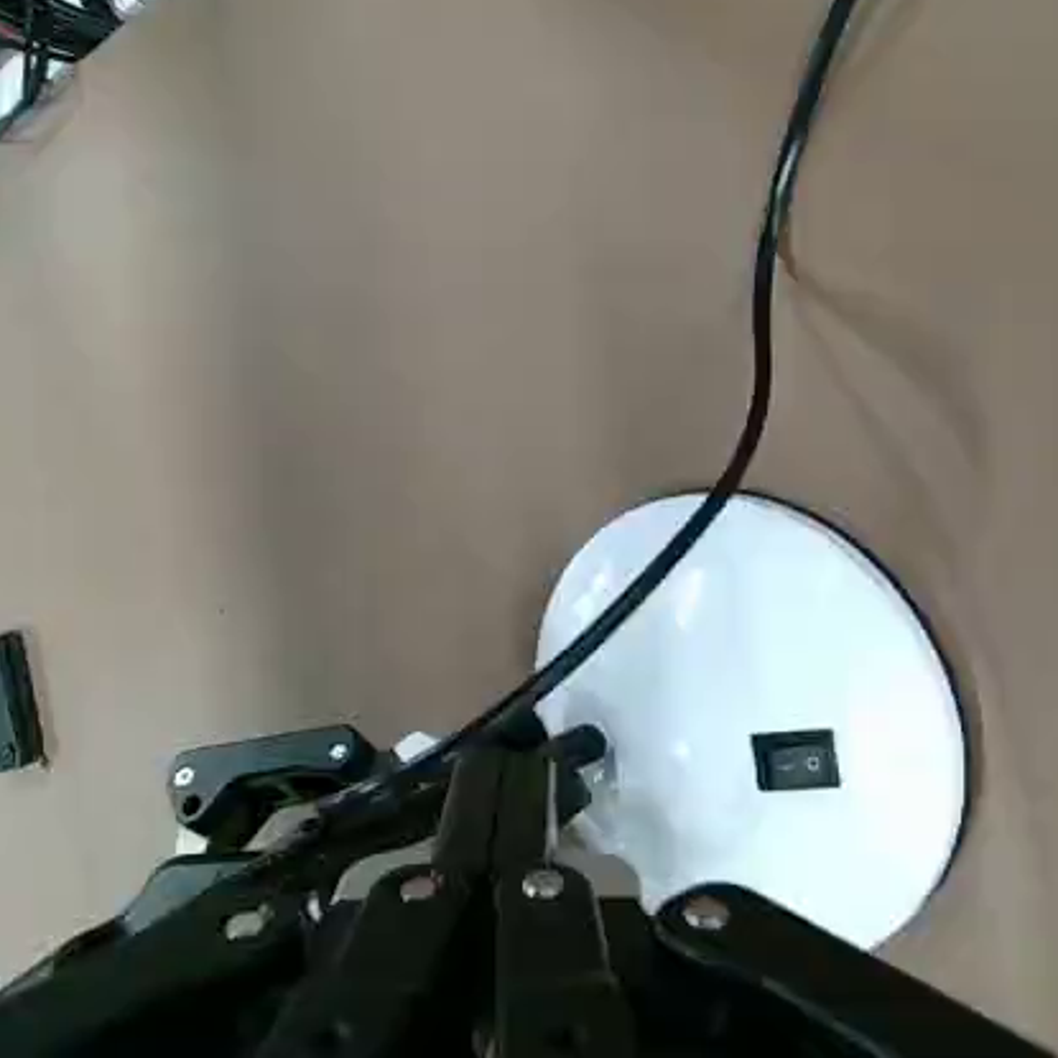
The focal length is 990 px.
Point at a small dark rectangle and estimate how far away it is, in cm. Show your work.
Pixel: (794, 758)
Edge pixels: (756, 763), (835, 758)
Span in pixels = sqrt((835 - 756)^2 + (763 - 758)^2) = 79 px
Actual span: about 2.2 cm
Depth = focal length * actual span / span in pixels = 990 * 2.2 / 79 = 27.6 cm
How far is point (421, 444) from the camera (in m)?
0.38
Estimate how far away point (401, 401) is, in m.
0.39
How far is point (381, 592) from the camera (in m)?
0.40
